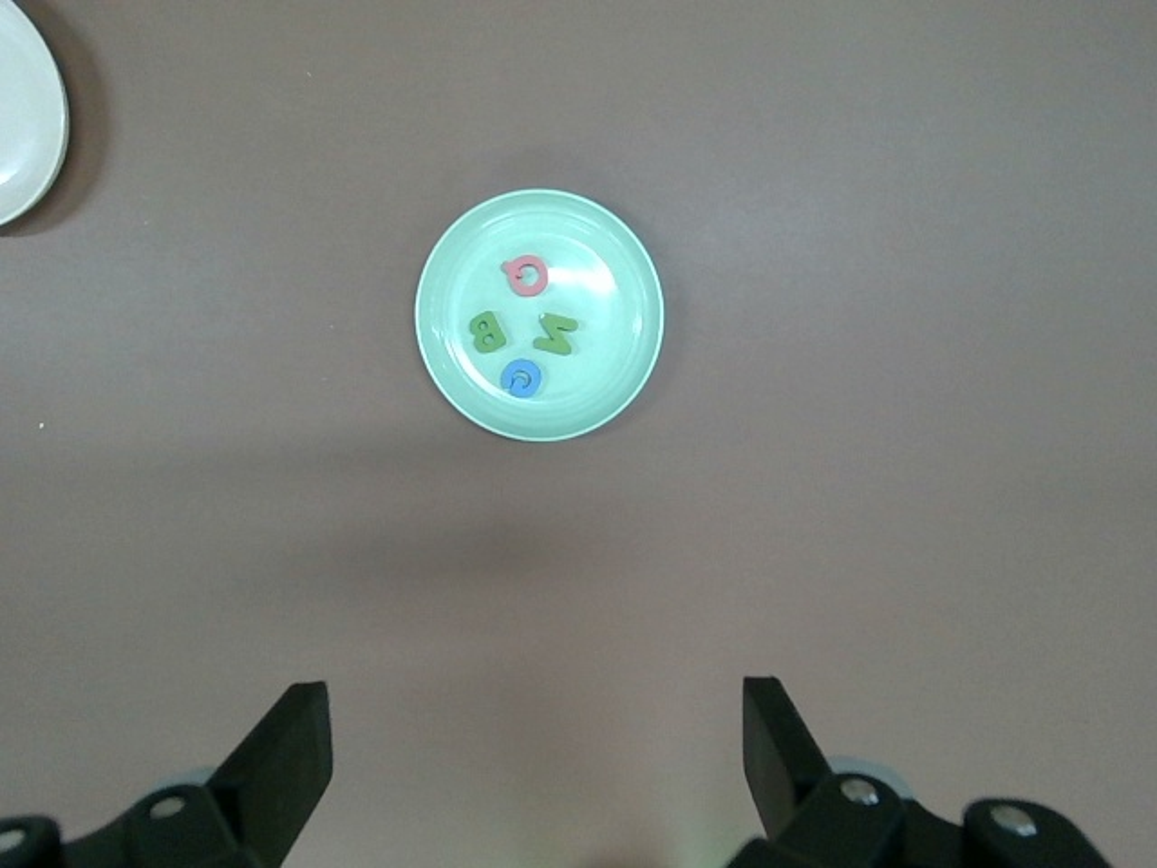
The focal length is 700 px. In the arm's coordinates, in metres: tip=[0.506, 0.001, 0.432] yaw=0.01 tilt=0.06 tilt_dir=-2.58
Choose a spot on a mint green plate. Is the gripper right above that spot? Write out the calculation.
Mint green plate: pixel (539, 357)
Where the gripper would land: (592, 430)
Offset right in the image ≈ -0.042 m
Offset up in the image ≈ 0.063 m
Image right, in the arm's axes = (cos(yaw), sin(yaw)) = (cos(0.01), sin(0.01)) = (1.000, 0.010)
Image up, in the arm's axes = (-sin(yaw), cos(yaw)) = (-0.010, 1.000)
Move = offset right × image right + offset up × image up = -0.042 × (1.000, 0.010) + 0.063 × (-0.010, 1.000) = (-0.043, 0.063) m
New position = tip + move = (0.506, 0.001) + (-0.043, 0.063) = (0.463, 0.064) m
Distance to move = √((-0.043)² + 0.063²) = 0.076 m
Lined up (within 0.02 m)? 0.076 ≥ 0.02, so no
